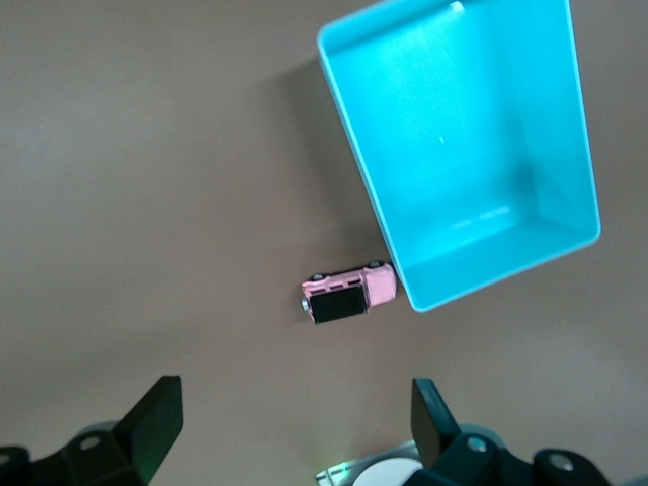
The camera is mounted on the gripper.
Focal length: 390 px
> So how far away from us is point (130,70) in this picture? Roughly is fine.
Roughly 44cm.
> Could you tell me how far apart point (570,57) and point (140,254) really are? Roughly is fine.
Approximately 54cm.
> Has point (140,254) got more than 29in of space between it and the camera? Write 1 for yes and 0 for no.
0
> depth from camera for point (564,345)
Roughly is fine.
Roughly 62cm.
